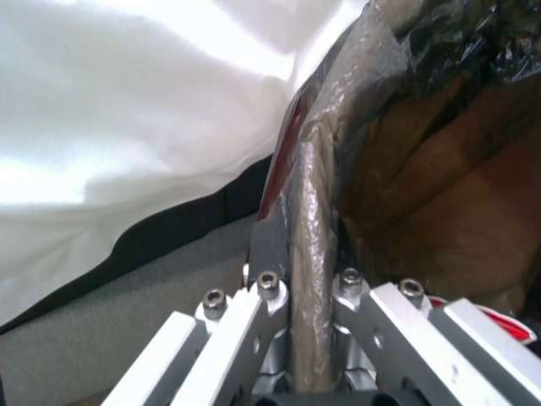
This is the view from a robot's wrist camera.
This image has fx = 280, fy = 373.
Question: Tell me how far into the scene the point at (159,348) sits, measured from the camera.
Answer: 7.9cm

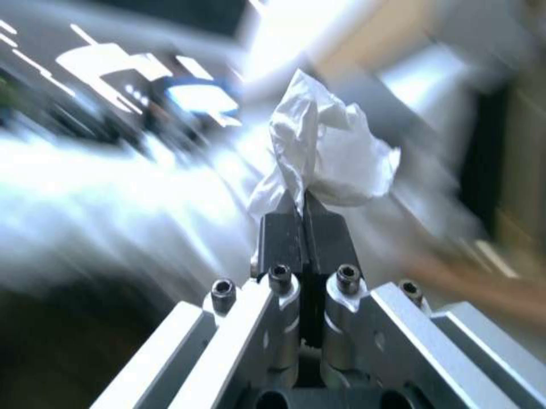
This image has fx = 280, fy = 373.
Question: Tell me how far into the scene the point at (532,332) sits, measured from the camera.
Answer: 31.9cm

